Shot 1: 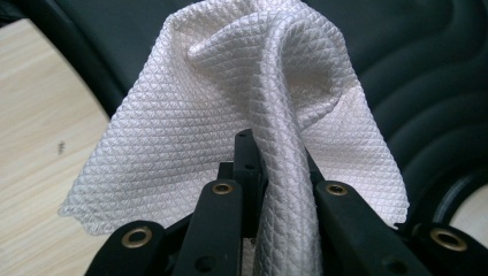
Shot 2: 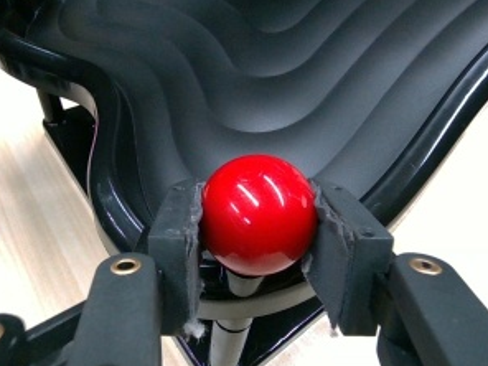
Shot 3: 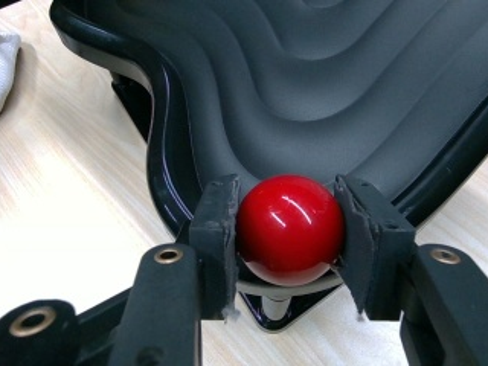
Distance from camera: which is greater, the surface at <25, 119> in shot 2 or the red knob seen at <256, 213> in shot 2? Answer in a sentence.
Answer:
Of the two, the surface at <25, 119> in shot 2 and the red knob seen at <256, 213> in shot 2, the farther is the surface at <25, 119> in shot 2.
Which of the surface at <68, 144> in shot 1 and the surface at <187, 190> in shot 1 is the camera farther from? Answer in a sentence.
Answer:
Of the pair the surface at <68, 144> in shot 1 and the surface at <187, 190> in shot 1, the one farther out is the surface at <68, 144> in shot 1.
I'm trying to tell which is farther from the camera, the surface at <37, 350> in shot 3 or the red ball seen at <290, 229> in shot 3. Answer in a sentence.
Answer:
As for the surface at <37, 350> in shot 3 and the red ball seen at <290, 229> in shot 3, the farther away is the red ball seen at <290, 229> in shot 3.
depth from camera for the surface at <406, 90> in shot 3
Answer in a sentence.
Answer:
The surface at <406, 90> in shot 3 has a depth from the camera of 15.2 cm.
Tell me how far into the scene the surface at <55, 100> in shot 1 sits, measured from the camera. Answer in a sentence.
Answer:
The surface at <55, 100> in shot 1 sits 29.1 cm from the camera.
